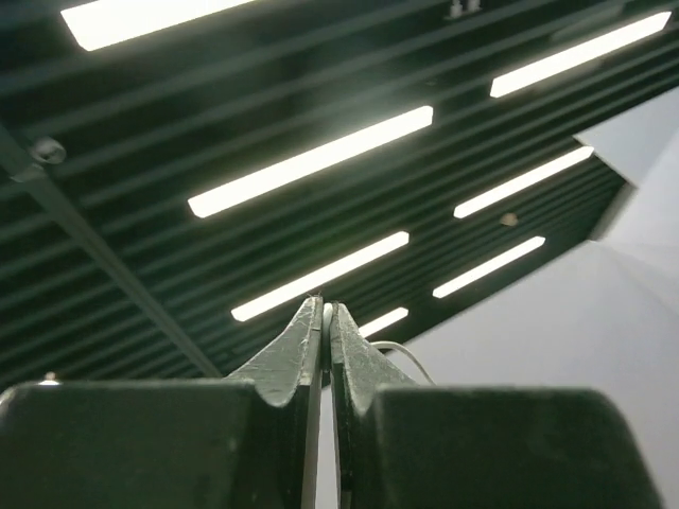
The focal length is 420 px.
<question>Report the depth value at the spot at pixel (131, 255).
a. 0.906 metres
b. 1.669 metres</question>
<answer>b.</answer>
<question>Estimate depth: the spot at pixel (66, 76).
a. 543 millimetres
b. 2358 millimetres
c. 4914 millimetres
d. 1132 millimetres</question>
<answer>d.</answer>
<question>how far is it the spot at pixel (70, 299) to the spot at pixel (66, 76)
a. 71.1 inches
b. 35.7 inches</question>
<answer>b.</answer>
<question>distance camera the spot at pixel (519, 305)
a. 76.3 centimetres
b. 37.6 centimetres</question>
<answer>a.</answer>
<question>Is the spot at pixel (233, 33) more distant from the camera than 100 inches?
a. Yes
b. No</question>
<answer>b.</answer>
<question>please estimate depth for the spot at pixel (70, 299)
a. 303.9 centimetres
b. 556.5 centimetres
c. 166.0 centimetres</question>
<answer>c.</answer>
